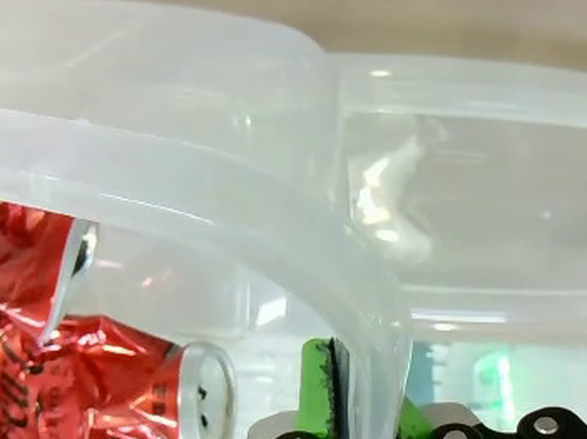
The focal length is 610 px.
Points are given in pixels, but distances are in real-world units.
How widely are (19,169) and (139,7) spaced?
19.8 cm

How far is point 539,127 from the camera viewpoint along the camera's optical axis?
0.292 meters

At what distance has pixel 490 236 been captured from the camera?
333 mm

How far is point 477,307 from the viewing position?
364 millimetres

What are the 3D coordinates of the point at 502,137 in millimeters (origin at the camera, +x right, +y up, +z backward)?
(107, 43, -298)

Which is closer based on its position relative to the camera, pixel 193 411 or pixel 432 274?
pixel 193 411

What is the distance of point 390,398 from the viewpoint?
0.113 m

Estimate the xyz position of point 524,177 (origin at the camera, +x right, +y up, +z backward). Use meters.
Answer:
(0.124, 0.023, -0.310)

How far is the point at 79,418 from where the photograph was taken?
0.196 metres

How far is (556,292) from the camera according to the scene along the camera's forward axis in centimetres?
35.0

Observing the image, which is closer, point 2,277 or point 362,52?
point 2,277

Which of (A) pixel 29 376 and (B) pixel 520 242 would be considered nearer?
(A) pixel 29 376

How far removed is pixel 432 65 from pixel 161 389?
19.2 cm

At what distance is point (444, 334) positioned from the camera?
37.8 centimetres

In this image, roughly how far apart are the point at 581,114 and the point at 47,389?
0.212 meters

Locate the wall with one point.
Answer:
[131,146]

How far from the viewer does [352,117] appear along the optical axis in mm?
300
